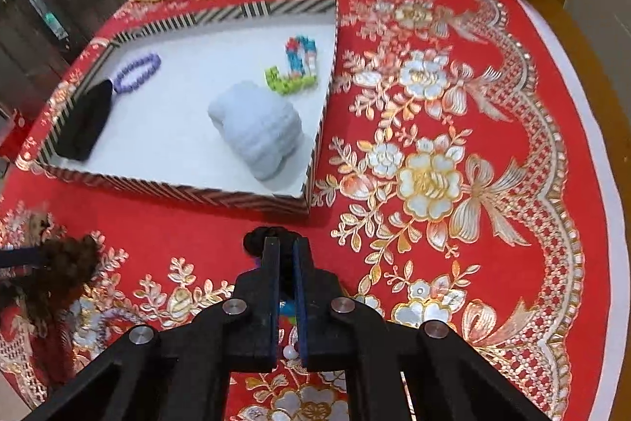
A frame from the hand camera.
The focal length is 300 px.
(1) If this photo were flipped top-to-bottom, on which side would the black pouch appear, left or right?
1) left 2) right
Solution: 1)
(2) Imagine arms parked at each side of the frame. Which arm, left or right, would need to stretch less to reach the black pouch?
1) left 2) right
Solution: 1)
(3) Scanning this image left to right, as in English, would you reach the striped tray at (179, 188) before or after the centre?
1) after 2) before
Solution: 2)
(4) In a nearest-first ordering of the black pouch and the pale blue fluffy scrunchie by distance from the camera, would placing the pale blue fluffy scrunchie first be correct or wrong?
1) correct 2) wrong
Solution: 1)
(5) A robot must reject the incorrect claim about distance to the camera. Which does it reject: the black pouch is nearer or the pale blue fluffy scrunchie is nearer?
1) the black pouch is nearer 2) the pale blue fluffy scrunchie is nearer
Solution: 1)
